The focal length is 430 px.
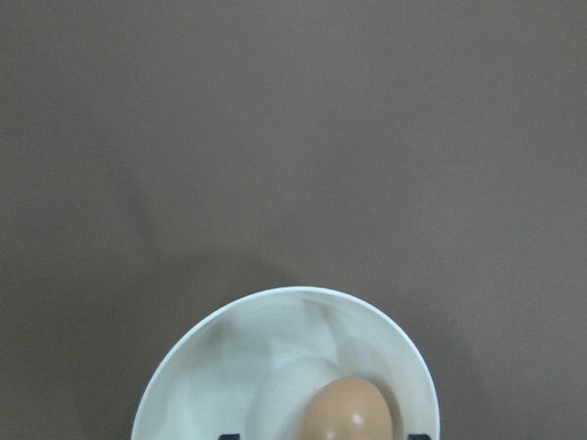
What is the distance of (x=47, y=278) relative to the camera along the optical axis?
186mm

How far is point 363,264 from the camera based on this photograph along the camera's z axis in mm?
213

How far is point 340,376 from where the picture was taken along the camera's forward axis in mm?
200

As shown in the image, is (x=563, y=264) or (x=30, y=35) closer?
(x=30, y=35)

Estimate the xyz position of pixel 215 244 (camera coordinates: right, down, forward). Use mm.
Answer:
(-36, 10, 199)

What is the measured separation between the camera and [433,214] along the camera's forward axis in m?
0.22

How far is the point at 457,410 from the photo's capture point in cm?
22.3

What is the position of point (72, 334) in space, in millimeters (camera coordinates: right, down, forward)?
(-98, 49, 188)

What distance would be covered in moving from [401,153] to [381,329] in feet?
0.29

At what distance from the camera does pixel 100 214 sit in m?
0.19

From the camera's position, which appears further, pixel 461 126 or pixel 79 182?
pixel 461 126

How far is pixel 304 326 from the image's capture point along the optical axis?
0.20 meters

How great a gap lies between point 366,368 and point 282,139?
11.4 cm

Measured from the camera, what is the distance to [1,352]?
183 millimetres

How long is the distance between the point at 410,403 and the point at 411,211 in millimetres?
91

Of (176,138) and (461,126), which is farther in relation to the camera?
(461,126)

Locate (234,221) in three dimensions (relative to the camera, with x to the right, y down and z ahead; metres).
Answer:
(-0.028, -0.001, 0.201)

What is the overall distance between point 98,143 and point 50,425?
0.13 metres

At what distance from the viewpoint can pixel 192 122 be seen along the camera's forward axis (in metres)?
0.20

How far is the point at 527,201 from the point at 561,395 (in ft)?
0.36

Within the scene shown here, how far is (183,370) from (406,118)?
6.29 inches
